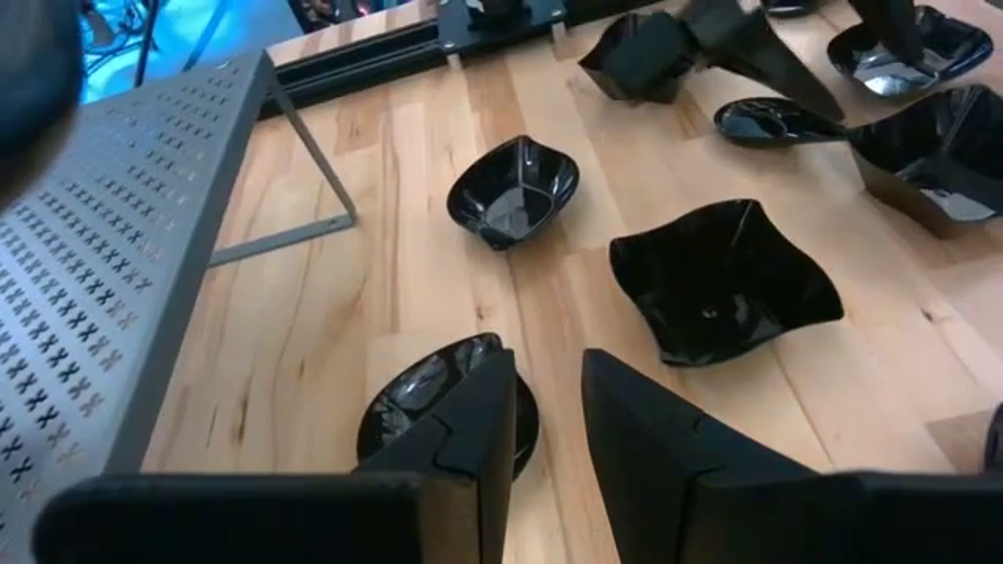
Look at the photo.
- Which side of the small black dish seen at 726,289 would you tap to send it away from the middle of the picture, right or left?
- left
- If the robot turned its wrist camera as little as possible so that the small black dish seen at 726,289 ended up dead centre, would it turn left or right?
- right
